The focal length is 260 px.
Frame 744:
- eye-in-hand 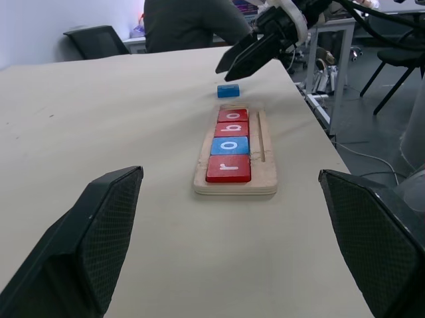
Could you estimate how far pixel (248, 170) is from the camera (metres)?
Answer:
0.191 m.
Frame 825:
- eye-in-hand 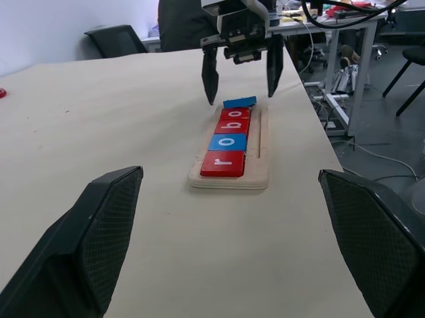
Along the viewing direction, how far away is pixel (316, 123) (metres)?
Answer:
0.267 m.
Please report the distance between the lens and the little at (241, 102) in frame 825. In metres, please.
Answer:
0.297 m.
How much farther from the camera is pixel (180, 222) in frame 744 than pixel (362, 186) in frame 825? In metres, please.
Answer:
0.095 m.
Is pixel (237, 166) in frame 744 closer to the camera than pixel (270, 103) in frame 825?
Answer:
Yes.
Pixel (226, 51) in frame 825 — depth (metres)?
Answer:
0.313 m.
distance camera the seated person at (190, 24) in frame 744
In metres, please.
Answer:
0.956 m.
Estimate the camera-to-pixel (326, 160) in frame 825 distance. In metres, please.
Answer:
0.212 m.
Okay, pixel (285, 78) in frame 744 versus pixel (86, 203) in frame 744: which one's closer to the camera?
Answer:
Pixel (86, 203) in frame 744.
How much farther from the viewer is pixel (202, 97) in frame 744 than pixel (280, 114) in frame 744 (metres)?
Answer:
0.076 m.
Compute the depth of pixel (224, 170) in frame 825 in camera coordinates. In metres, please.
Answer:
0.194 m.
